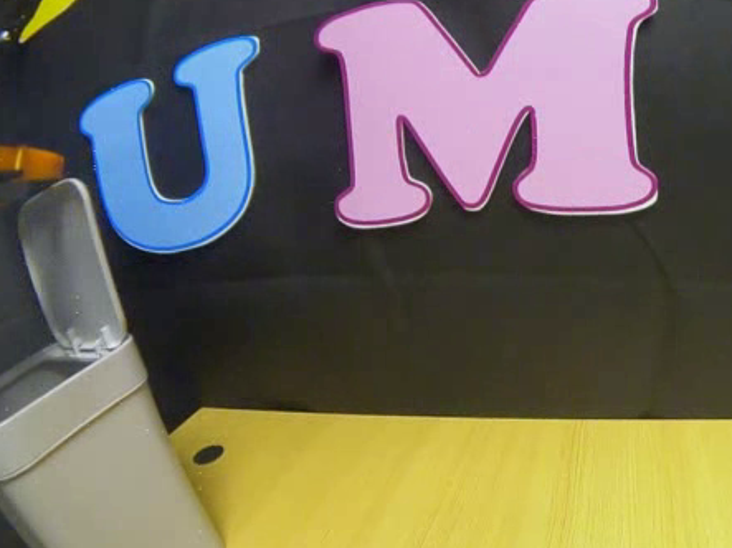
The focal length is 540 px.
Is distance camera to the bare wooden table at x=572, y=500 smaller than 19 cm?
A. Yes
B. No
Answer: B.
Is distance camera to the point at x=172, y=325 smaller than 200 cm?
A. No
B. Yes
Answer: B.
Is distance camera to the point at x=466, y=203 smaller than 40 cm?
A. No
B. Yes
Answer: A.
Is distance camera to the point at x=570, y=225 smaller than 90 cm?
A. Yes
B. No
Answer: A.
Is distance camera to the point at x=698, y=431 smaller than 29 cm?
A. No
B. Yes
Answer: A.
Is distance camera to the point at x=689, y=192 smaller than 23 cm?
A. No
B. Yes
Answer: A.
